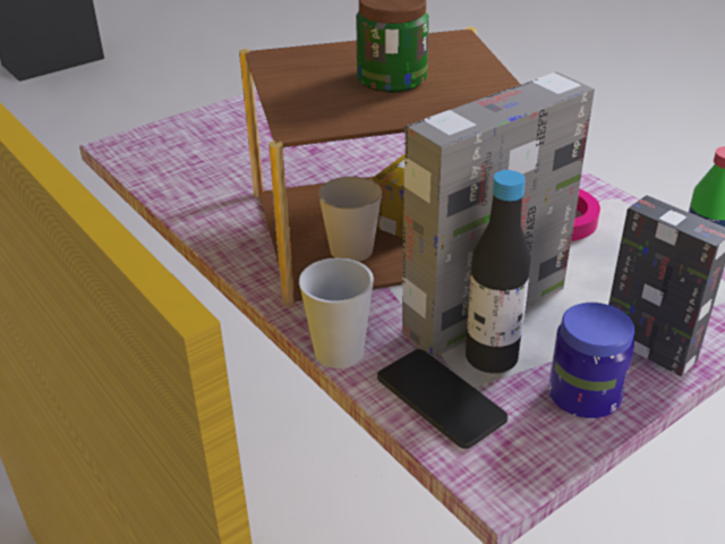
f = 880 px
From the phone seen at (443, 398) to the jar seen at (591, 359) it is 162mm.
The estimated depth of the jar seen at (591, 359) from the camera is 857mm.
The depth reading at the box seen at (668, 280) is 909mm.
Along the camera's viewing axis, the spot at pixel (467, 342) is 971mm out.
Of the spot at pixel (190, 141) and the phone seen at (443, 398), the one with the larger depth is the spot at pixel (190, 141).
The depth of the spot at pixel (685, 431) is 1903mm.
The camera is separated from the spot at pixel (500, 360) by 953mm.
